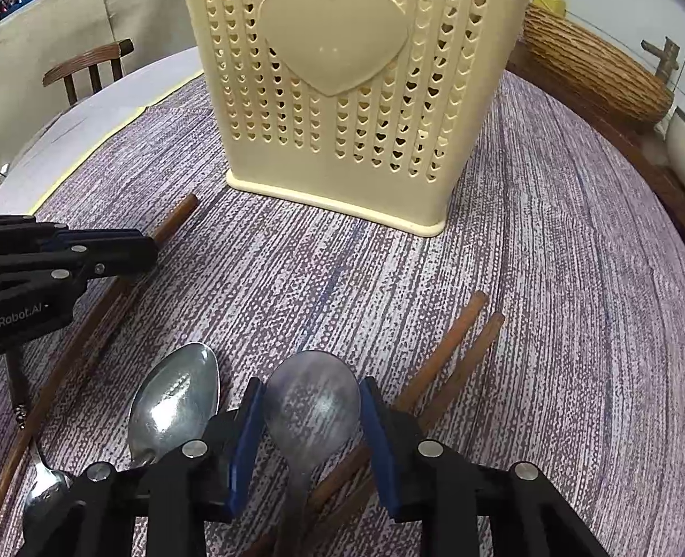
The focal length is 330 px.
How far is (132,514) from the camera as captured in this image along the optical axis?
5.2 cm

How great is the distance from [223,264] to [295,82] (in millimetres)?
94

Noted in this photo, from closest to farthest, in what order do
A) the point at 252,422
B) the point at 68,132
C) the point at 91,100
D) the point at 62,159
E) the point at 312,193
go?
the point at 252,422 → the point at 312,193 → the point at 62,159 → the point at 68,132 → the point at 91,100

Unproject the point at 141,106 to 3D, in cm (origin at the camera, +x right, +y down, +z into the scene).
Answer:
(-20.3, -18.7, 26.3)

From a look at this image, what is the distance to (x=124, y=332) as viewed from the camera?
0.428 feet

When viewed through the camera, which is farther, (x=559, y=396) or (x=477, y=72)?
(x=559, y=396)

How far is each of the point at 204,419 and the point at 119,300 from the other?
82 millimetres

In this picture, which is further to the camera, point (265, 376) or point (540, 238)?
point (540, 238)

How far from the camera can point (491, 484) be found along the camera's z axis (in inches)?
2.48

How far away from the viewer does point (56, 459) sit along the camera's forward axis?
0.295ft

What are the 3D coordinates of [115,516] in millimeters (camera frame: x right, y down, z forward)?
(-49, 52, 45)

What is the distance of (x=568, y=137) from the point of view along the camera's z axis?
0.295 m

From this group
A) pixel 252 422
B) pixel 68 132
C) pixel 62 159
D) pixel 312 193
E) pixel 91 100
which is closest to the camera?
pixel 252 422

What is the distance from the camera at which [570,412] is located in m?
0.125

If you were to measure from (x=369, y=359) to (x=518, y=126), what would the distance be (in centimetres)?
29.8

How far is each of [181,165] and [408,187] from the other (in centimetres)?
15.4

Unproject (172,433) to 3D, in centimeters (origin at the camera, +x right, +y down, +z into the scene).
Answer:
(-6.3, 5.8, 10.2)

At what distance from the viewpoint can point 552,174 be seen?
0.774 feet

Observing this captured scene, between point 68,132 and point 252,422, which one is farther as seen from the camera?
point 68,132

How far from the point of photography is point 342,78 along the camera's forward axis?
4.57 inches

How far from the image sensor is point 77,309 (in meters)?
0.134

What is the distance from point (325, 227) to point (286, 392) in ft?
0.301

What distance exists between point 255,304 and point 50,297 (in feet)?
0.295
